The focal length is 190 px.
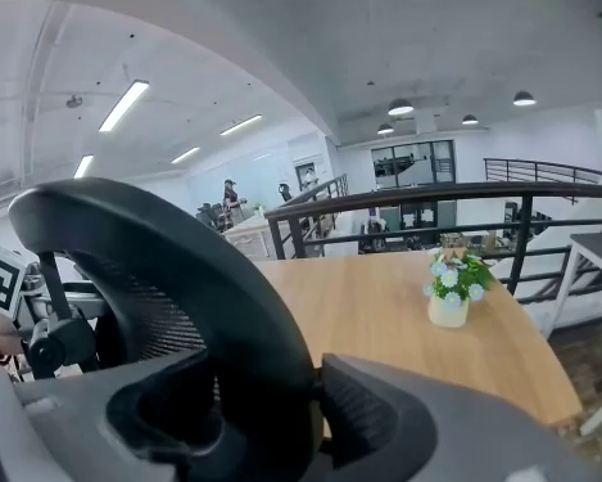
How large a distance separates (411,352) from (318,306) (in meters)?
0.324

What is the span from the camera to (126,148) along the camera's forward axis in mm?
3849

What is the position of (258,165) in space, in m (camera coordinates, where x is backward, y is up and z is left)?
(-5.526, 2.274, 1.206)

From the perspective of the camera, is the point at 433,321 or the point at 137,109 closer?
the point at 433,321

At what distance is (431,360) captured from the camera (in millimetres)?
368

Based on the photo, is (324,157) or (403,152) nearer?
(324,157)

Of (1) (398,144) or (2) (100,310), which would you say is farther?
(1) (398,144)

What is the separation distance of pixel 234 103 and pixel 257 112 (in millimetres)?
689

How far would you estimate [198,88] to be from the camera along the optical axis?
3227 millimetres

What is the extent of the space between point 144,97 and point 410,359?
502.7cm

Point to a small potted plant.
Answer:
(457, 283)

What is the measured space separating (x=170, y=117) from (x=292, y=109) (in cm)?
311.3

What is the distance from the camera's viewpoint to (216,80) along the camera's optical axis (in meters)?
3.225

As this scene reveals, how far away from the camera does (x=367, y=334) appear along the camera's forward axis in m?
0.490

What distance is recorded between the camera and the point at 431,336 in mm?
432

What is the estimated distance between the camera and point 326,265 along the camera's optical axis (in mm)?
934

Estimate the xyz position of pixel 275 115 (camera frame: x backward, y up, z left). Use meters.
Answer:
(-4.865, 3.464, 0.600)

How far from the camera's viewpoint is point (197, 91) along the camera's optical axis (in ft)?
10.912

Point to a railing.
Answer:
[433,206]
